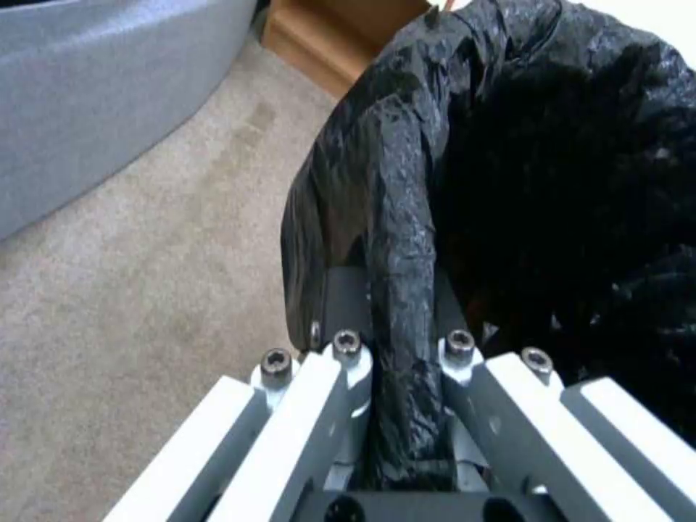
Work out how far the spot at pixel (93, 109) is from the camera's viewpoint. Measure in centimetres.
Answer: 42.9
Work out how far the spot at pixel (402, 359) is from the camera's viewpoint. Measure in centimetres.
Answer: 8.9
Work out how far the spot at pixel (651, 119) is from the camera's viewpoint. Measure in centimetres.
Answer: 16.4
